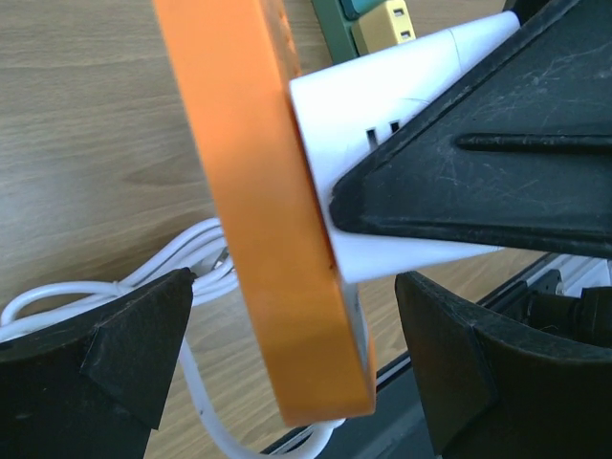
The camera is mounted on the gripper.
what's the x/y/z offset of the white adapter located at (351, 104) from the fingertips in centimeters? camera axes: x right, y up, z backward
(1.6, 4.8, 5.8)
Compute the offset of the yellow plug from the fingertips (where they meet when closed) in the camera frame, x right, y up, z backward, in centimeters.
(6.9, 18.4, -15.3)
